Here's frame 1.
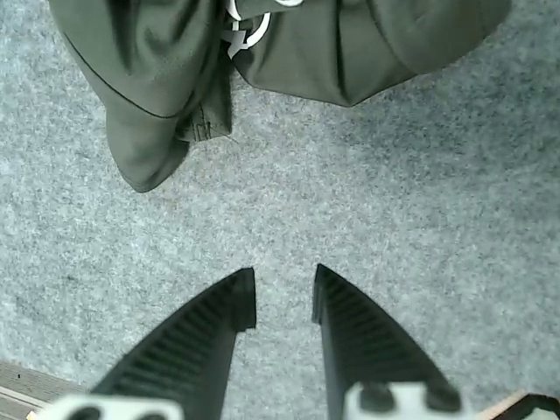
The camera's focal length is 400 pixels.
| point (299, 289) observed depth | 22.8 cm |
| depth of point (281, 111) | 19.7 cm |
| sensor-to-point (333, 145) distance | 20.2 cm |
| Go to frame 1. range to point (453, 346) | 23.5 cm |
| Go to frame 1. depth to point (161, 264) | 22.9 cm |
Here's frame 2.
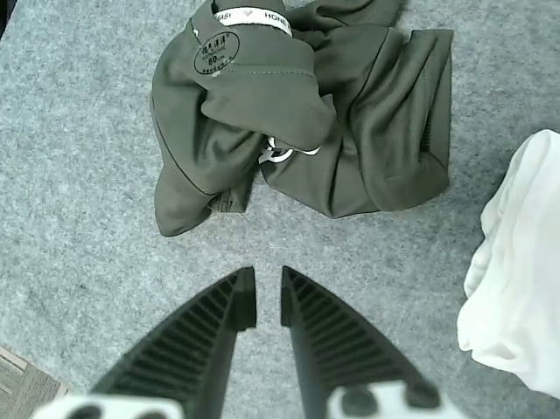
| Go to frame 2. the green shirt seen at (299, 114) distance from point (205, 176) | 5.6 cm |
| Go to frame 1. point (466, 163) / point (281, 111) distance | 9.5 cm |
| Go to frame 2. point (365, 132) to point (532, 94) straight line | 9.4 cm |
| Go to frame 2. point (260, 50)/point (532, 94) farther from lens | point (532, 94) |
